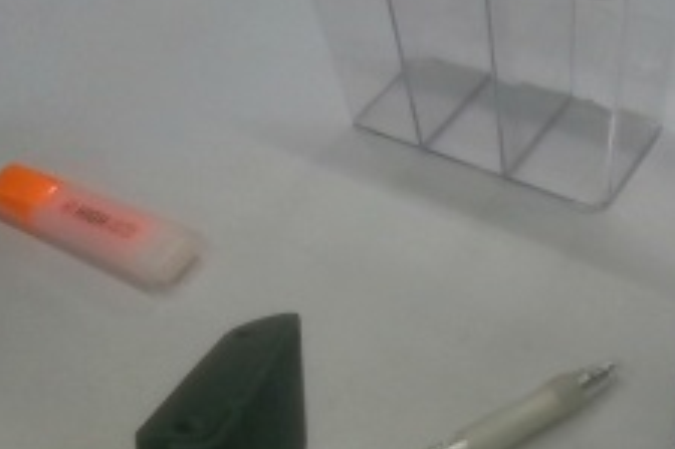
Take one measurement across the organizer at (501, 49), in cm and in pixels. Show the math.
Actual span: about 13.1 cm
Opposite edges: (342, 79), (667, 79)
Span in the image = 667 - 342 = 325 px
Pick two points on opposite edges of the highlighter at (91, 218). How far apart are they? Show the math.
Actual span: about 2.5 cm
Opposite edges: (75, 251), (102, 197)
Span in the image = sqrt((102 - 75)^2 + (251 - 197)^2) = 60 px
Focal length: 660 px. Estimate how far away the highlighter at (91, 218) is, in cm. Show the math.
Distance = focal length * actual span / span in the image = 660 * 2.5 / 60 = 27.5 cm
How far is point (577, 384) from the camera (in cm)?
20.3
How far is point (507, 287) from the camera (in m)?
0.236
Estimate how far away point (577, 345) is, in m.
0.218
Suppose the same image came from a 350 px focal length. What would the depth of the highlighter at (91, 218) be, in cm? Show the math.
Distance = focal length * actual span / span in the image = 350 * 2.5 / 60 = 14.6 cm
